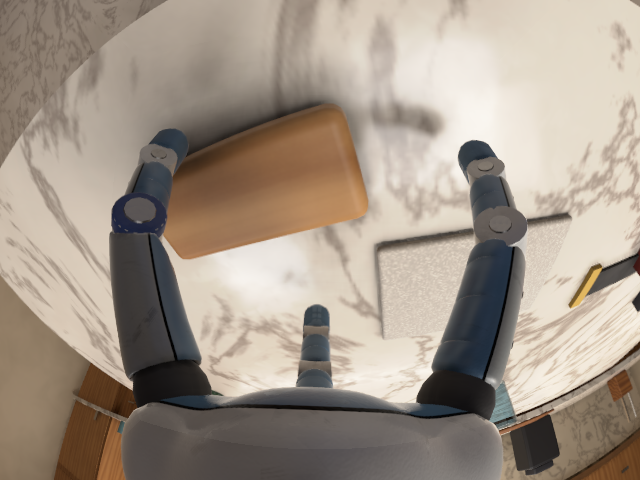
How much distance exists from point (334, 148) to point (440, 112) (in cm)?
6.6

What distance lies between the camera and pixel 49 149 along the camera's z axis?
127 millimetres

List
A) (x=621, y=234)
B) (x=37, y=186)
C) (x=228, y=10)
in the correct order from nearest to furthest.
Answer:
(x=228, y=10) < (x=37, y=186) < (x=621, y=234)

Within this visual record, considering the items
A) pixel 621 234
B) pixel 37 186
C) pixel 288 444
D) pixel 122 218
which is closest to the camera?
pixel 288 444

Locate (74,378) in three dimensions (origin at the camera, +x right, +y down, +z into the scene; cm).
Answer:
(-274.3, 154.7, 177.6)

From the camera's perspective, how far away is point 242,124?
13.1 cm

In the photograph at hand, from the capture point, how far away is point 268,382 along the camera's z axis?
36.5cm

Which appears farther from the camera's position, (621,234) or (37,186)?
(621,234)

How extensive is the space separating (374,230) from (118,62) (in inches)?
7.78

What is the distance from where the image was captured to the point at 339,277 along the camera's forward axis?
0.674 ft

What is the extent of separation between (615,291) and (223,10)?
59.6 centimetres

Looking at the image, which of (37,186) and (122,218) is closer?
(122,218)

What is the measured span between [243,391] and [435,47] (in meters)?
0.516

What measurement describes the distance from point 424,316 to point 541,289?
15.0cm

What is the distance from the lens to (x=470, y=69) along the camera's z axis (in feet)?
0.345

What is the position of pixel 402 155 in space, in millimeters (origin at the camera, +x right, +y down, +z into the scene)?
(47, -48, 141)

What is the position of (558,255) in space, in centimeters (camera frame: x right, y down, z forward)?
(23.5, 1.5, 18.8)

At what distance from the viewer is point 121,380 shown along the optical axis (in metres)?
0.513

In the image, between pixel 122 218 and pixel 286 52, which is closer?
pixel 122 218

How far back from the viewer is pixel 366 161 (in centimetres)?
14.4

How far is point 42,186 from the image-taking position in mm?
148

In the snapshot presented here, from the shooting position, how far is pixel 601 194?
0.141m

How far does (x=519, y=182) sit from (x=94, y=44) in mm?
1511
